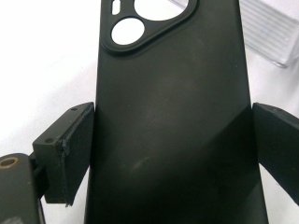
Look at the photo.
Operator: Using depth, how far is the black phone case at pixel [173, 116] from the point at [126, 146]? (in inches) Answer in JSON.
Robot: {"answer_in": 0.9}
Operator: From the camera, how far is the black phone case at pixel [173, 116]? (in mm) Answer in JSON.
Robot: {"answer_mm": 85}
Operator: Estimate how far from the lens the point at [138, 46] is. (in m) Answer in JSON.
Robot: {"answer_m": 0.093}
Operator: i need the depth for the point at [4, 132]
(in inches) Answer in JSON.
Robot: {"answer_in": 6.5}
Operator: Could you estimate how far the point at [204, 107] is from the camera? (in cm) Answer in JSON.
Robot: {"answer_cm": 8.5}
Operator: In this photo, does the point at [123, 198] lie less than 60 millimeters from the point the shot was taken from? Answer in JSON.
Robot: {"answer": false}
